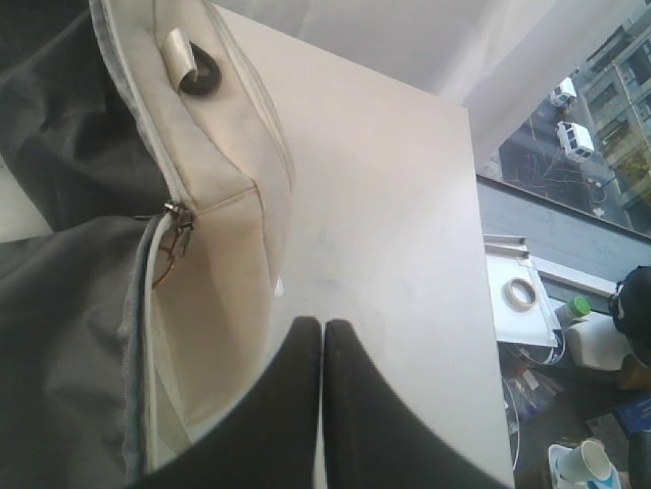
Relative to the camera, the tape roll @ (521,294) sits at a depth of 149.3 centimeters.
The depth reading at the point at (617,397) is 150.4 centimeters.
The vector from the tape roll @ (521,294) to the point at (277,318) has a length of 121.3 centimeters.
